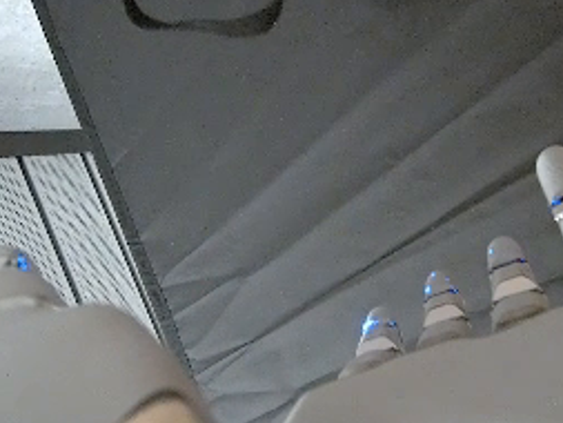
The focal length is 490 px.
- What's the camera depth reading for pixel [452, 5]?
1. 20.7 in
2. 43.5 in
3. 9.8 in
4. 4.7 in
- 1
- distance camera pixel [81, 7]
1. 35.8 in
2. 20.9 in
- 1
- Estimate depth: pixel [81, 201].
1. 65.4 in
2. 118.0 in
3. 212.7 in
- 1
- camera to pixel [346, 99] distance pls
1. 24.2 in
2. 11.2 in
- 1
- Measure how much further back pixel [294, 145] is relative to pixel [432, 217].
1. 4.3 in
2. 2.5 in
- 1
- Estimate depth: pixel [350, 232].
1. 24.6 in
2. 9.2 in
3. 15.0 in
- 1
